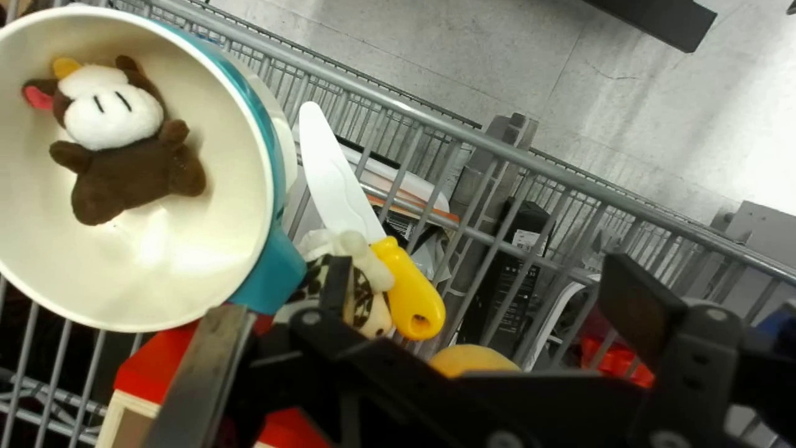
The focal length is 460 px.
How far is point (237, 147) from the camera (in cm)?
21.7
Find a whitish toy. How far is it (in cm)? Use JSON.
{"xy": [370, 264], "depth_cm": 21.6}
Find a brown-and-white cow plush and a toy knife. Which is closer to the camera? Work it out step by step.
Brown-and-white cow plush: pixel (122, 139), depth ≈ 19.2 cm
Toy knife: pixel (335, 177), depth ≈ 22.8 cm
Compare the depths: 19.2 < 22.8
Closer to the camera: brown-and-white cow plush
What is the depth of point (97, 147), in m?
0.191
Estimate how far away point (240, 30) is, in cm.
21.3
